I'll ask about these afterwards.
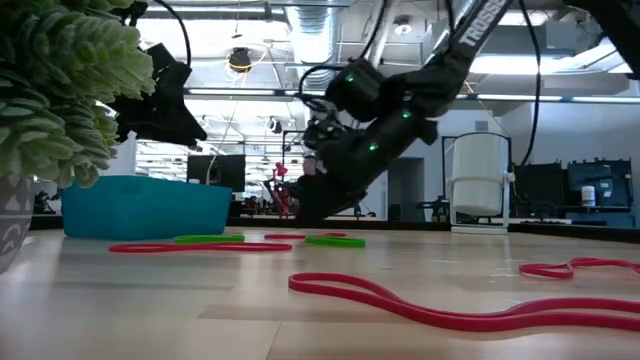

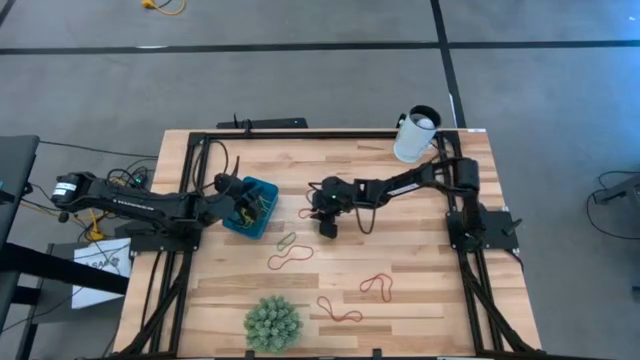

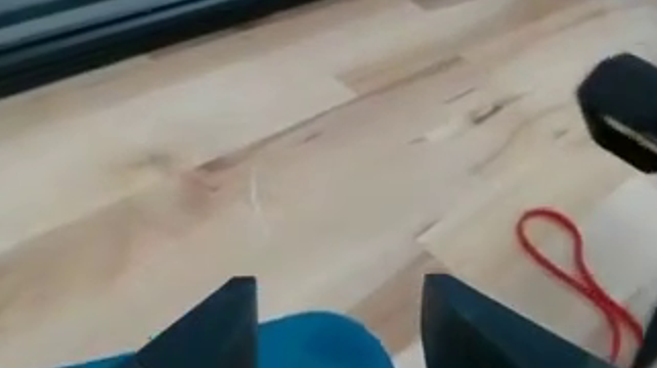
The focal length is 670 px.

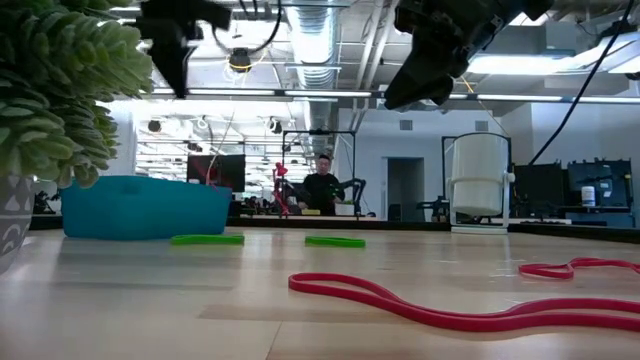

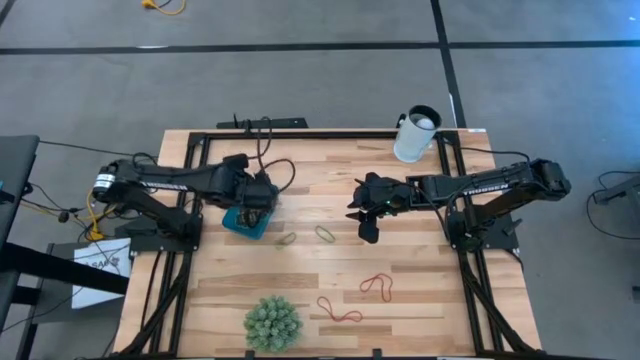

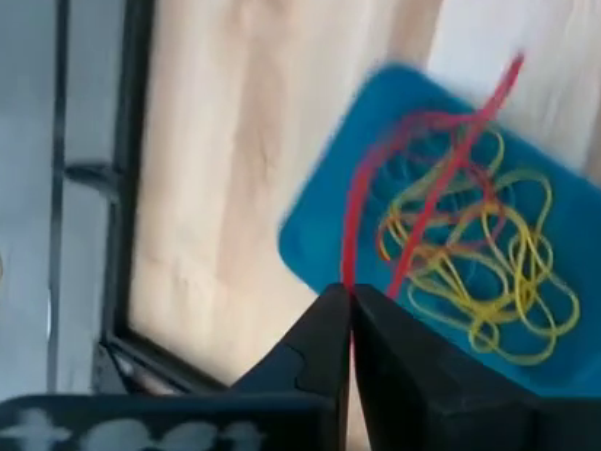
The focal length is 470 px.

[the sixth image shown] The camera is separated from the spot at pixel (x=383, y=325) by 8.2 cm.
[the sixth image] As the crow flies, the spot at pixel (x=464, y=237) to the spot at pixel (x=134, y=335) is 32.8 cm.
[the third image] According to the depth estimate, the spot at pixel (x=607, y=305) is 30.6 cm from the camera.
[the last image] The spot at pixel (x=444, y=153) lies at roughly 26.9 cm from the camera.
